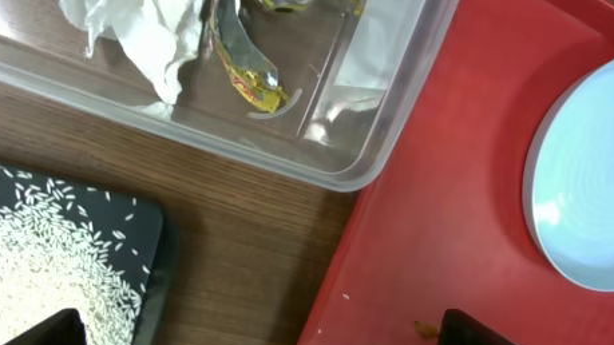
Estimate the camera's range to the point at (179, 294).
About 28.2 centimeters.
How far into the scene is the point at (202, 201), counting from the camera?
About 27.6 centimeters.
What's the z-distance of the point at (510, 232) from the camera?
About 34.9 centimeters.
Estimate how far from the lens the point at (514, 44) is.
About 32.0 centimeters.
What's the 3D distance the point at (510, 232) to the point at (514, 44)?
About 13.9 centimeters.
depth from camera for the point at (384, 178)
About 30.9 centimeters.
Let me know the depth of the point at (498, 112).
About 32.6 centimeters.
I want to know how far the point at (401, 72) is from the camera.
About 19.9 centimeters.
